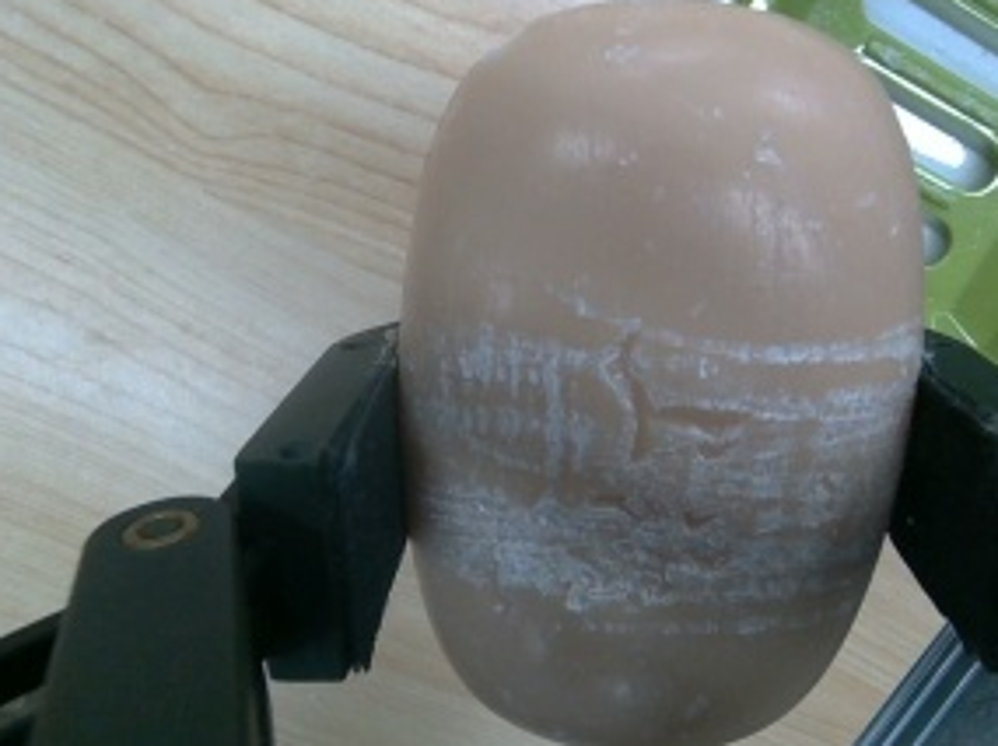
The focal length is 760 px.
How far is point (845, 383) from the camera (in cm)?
7.2
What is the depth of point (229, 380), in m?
0.164
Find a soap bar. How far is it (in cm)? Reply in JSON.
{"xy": [663, 337], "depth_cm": 6.8}
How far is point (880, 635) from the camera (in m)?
0.196
